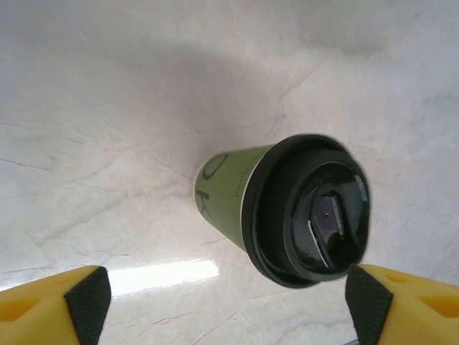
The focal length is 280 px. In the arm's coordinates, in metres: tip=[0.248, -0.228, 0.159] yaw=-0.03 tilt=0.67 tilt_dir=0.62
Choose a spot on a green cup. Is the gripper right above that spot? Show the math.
Green cup: at (289, 200)
Going straight down, the gripper lands at: (126, 209)
Offset right in the picture ≈ 0.048 m
Offset up in the picture ≈ 0.018 m
Picture right, in the arm's axes = (cos(yaw), sin(yaw)) = (cos(-0.03), sin(-0.03)) = (1.000, -0.030)
Picture up, in the arm's axes = (-sin(yaw), cos(yaw)) = (0.030, 1.000)
Move = offset right * picture right + offset up * picture up = 0.048 * (1.000, -0.030) + 0.018 * (0.030, 1.000) = (0.049, 0.017) m
Target = tip + move = (0.248, -0.228) + (0.049, 0.017) = (0.297, -0.211) m
Distance to move = sqrt(0.049^2 + 0.017^2) = 0.052 m
Lined up (within 0.02 m)? 0.052 >= 0.02, so no
